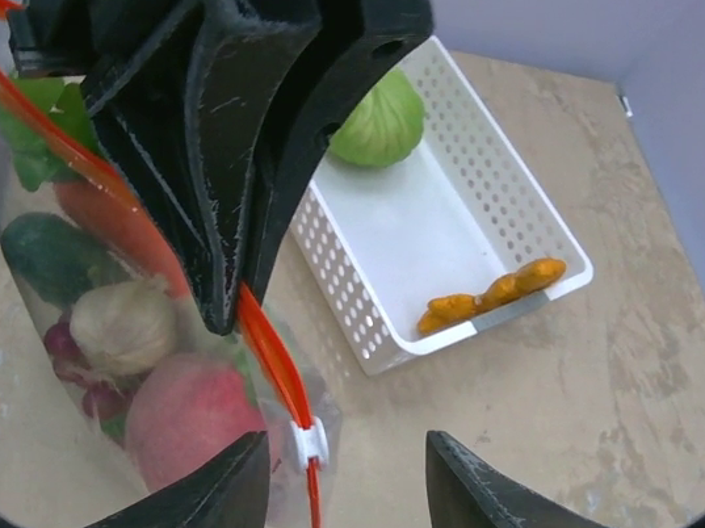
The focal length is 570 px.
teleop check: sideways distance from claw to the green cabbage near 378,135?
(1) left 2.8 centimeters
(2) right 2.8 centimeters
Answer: 2
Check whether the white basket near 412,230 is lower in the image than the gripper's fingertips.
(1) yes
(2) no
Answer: 2
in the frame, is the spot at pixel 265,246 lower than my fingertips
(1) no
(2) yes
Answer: 1
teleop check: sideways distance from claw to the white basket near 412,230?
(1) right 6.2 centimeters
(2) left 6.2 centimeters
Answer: 1
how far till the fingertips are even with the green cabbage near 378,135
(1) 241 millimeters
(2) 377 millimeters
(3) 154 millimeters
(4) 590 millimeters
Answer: 2
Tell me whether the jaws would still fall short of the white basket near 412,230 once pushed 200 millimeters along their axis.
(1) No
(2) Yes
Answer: 2
